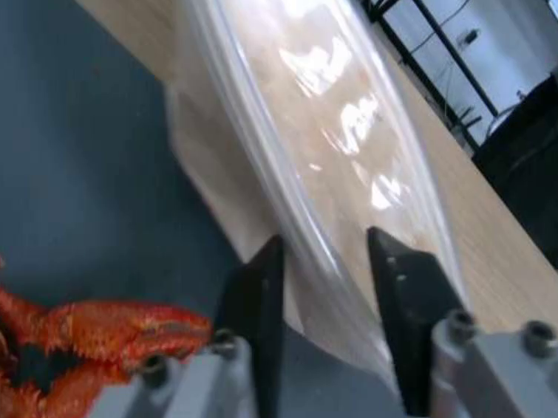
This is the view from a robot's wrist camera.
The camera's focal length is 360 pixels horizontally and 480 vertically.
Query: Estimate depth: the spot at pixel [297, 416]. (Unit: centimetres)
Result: 18.9
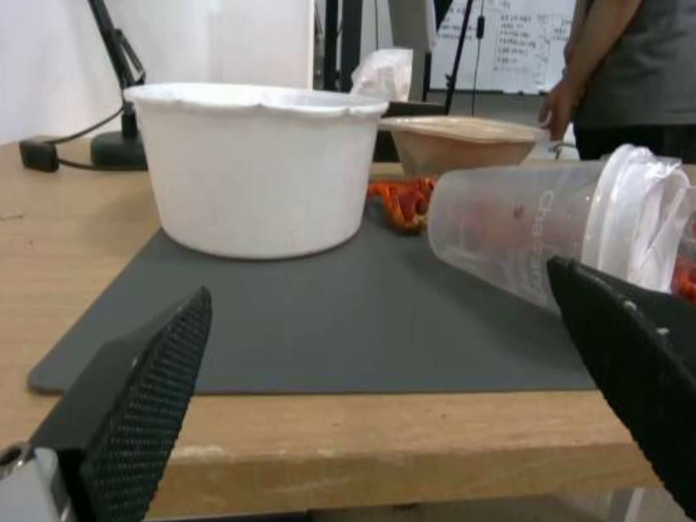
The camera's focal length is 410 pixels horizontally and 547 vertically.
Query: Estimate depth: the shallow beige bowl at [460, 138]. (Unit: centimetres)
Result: 45.9
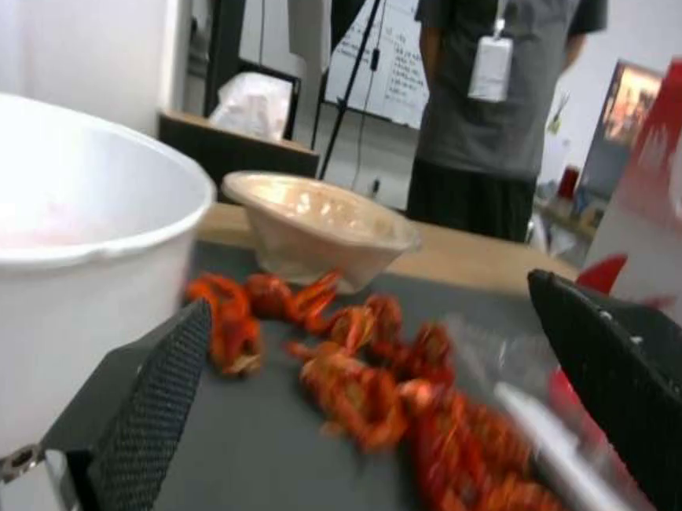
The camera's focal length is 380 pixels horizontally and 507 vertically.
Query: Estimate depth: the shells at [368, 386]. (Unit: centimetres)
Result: 26.2
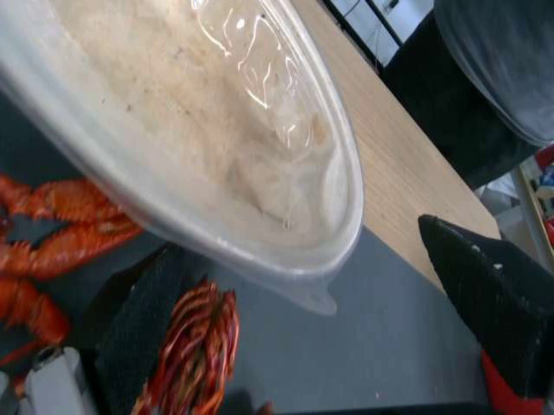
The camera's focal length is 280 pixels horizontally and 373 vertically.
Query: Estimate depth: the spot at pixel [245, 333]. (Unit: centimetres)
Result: 17.9
